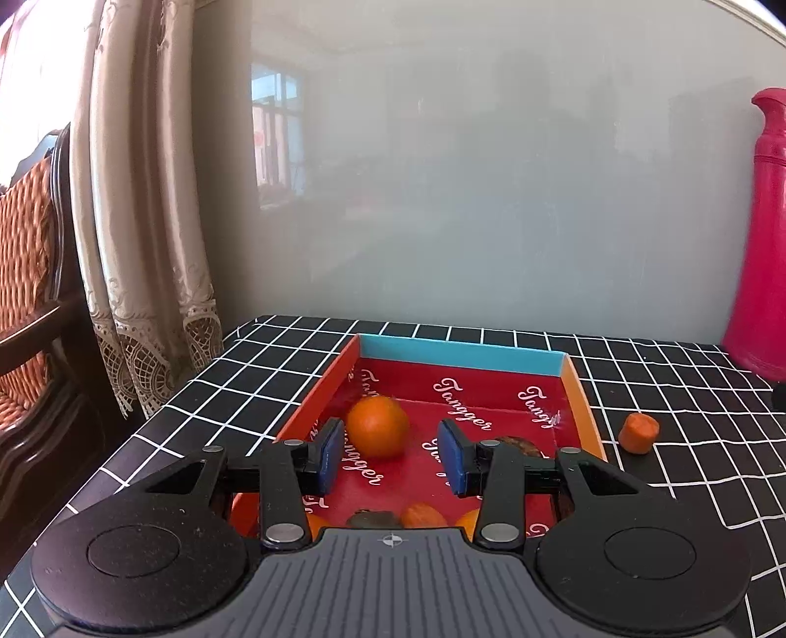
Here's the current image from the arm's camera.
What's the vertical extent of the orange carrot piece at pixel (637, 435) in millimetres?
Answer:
It stands 22 mm high.
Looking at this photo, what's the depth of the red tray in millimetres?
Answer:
Around 273 mm.
